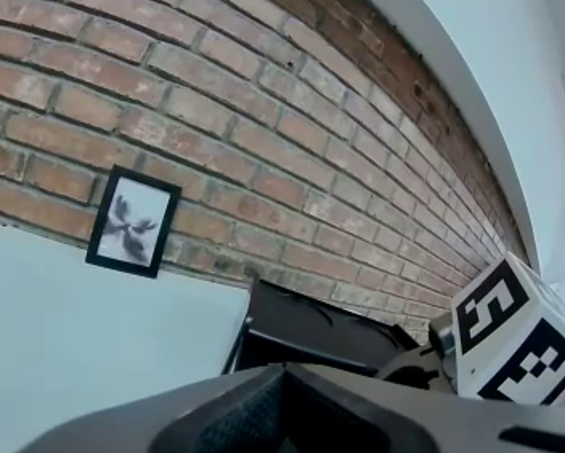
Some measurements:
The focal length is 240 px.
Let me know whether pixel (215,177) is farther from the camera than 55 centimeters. No.
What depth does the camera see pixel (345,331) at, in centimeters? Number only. 27.8
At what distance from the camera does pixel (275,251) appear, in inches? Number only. 19.2
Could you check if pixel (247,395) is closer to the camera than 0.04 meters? No.
